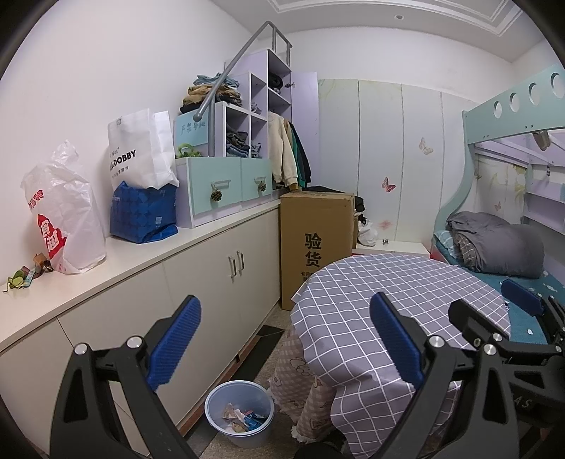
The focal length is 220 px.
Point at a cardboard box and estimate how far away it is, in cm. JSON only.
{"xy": [316, 222], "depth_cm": 130.7}
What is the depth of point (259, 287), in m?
1.260
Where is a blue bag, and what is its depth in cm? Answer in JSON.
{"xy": [142, 215], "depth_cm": 65.9}
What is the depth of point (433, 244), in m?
1.642
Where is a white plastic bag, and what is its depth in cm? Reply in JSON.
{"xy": [140, 137], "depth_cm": 60.8}
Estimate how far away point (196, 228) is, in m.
0.846
